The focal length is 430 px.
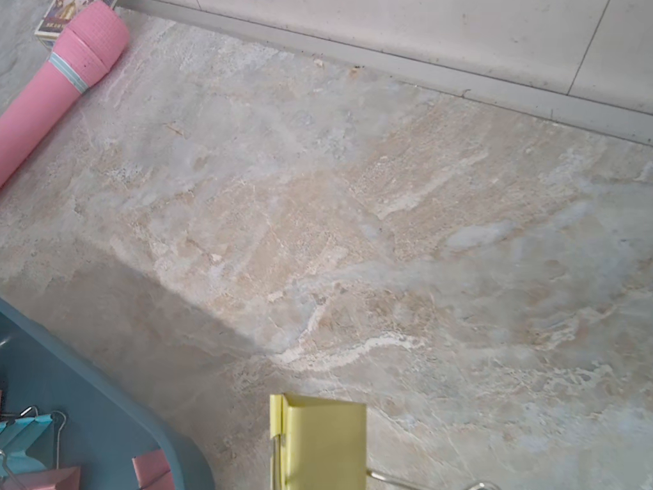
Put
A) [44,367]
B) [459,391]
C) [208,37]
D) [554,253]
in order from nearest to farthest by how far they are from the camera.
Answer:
[459,391] → [554,253] → [44,367] → [208,37]

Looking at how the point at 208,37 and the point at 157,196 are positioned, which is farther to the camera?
the point at 208,37

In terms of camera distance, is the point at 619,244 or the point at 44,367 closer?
the point at 619,244

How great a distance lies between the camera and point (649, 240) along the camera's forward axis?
0.261m

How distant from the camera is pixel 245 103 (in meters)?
0.358

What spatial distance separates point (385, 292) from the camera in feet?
0.904

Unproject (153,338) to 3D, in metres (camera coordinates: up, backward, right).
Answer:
(-0.063, -0.292, -0.125)

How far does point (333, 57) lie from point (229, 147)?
10.8 centimetres

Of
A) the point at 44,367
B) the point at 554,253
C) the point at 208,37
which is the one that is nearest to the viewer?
the point at 554,253

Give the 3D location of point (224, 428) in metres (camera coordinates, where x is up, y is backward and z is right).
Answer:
(-0.109, -0.260, -0.066)

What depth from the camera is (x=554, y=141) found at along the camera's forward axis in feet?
0.965

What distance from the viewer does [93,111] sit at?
0.392 metres

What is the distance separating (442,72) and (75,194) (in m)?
0.316

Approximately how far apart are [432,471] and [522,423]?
5.3 cm

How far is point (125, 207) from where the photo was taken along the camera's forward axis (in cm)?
34.2

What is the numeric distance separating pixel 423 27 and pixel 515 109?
0.090 metres

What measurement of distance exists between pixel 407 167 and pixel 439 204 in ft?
0.110

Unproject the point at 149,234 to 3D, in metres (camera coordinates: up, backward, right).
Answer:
(0.007, -0.326, -0.141)

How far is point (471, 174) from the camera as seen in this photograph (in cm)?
29.6

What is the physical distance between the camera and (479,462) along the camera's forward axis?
23.1 centimetres

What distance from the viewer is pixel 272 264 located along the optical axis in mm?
297

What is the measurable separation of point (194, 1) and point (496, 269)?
0.379 m

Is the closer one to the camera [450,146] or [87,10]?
[450,146]
